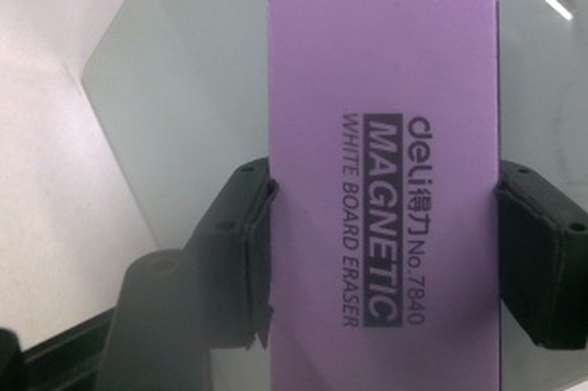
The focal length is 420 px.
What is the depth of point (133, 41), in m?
0.188
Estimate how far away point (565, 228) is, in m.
0.069
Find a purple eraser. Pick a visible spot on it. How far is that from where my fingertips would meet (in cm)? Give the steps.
Where the fingertips would meet: at (375, 195), depth ≈ 11.2 cm
Purple eraser: at (384, 108), depth ≈ 8.6 cm
Forward = object depth - fingertip depth = 8.6 - 11.2 = -2.6 cm
Right of the fingertips ≈ 0.0 cm
Down from the fingertips ≈ -2.0 cm
Straight-line distance = sqrt(forward^2 + right^2 + down^2) = sqrt((-2.6)^2 + 0.0^2 + (-2.0)^2) = 3.3 cm
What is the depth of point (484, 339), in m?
0.083
